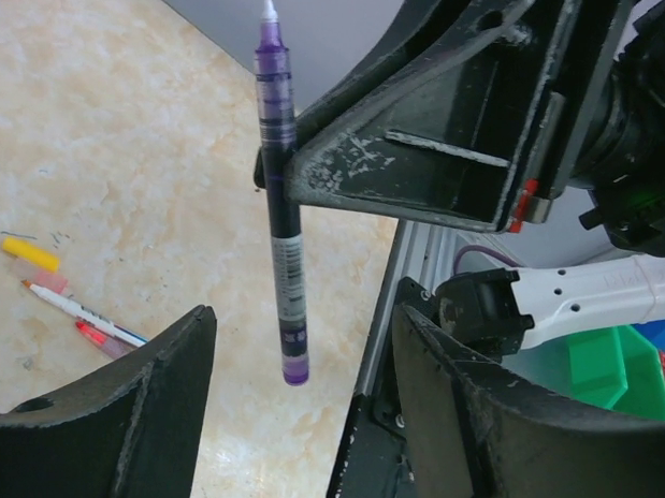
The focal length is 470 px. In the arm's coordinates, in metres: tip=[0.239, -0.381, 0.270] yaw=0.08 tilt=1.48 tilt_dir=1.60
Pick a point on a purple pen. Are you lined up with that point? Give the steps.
Purple pen: at (271, 56)
Spot straight below the gripper: (300, 319)
Error right in the picture: about -0.040 m
Error up in the picture: about 0.036 m
Picture right, in the arm's axes = (cos(yaw), sin(yaw)) = (cos(0.08), sin(0.08)) = (0.997, 0.080)
Picture up, in the arm's axes = (-sin(yaw), cos(yaw)) = (-0.080, 0.997)
Move = error right * picture right + error up * picture up = -0.040 * (0.997, 0.080) + 0.036 * (-0.080, 0.997) = (-0.043, 0.033) m
Target = tip + move = (0.239, -0.381) + (-0.043, 0.033) = (0.196, -0.348) m
Length of the move = sqrt((-0.043)^2 + 0.033^2) = 0.054 m
Lined up (within 0.02 m)? 0.054 >= 0.02, so no
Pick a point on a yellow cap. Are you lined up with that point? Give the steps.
Yellow cap: at (18, 247)
Spot straight below the gripper: (300, 319)
Error right in the picture: about -0.112 m
Error up in the picture: about 0.133 m
Picture right, in the arm's axes = (cos(yaw), sin(yaw)) = (cos(0.08), sin(0.08)) = (0.997, 0.080)
Picture up, in the arm's axes = (-sin(yaw), cos(yaw)) = (-0.080, 0.997)
Move = error right * picture right + error up * picture up = -0.112 * (0.997, 0.080) + 0.133 * (-0.080, 0.997) = (-0.122, 0.124) m
Target = tip + move = (0.239, -0.381) + (-0.122, 0.124) = (0.117, -0.257) m
Length of the move = sqrt((-0.122)^2 + 0.124^2) = 0.174 m
Lined up (within 0.02 m)? 0.174 >= 0.02, so no
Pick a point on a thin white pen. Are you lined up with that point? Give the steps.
Thin white pen: at (62, 303)
Spot straight below the gripper: (300, 319)
Error right in the picture: about -0.070 m
Error up in the picture: about 0.099 m
Picture right, in the arm's axes = (cos(yaw), sin(yaw)) = (cos(0.08), sin(0.08)) = (0.997, 0.080)
Picture up, in the arm's axes = (-sin(yaw), cos(yaw)) = (-0.080, 0.997)
Move = error right * picture right + error up * picture up = -0.070 * (0.997, 0.080) + 0.099 * (-0.080, 0.997) = (-0.078, 0.093) m
Target = tip + move = (0.239, -0.381) + (-0.078, 0.093) = (0.161, -0.288) m
Length of the move = sqrt((-0.078)^2 + 0.093^2) = 0.121 m
Lined up (within 0.02 m)? 0.121 >= 0.02, so no
